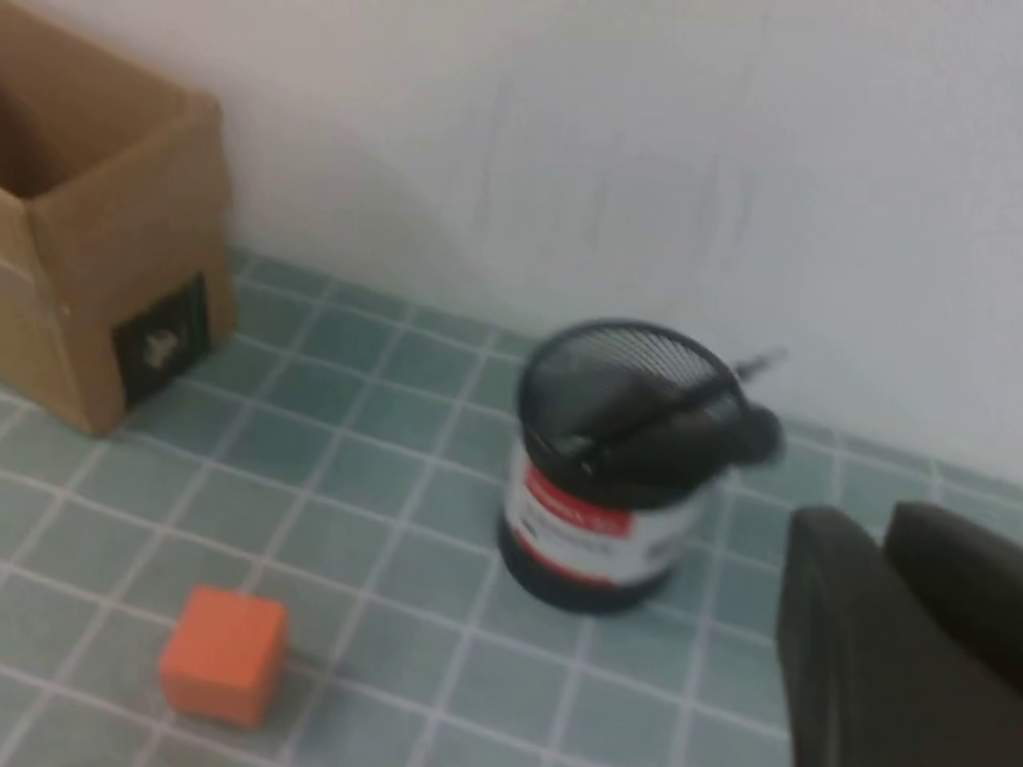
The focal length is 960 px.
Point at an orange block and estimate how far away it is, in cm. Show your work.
Position in the image: (226, 652)
Edges: (208, 716), (235, 592)
Size in pixels = √((235 - 208)² + (716 - 592)²) = 127 px
Real size ≈ 4.7 cm
Depth = focal length × real size / size in pixels = 960 × 4.7 / 127 = 35.5 cm
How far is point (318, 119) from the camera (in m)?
0.53
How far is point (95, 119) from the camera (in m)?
0.51
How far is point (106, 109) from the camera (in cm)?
50.5
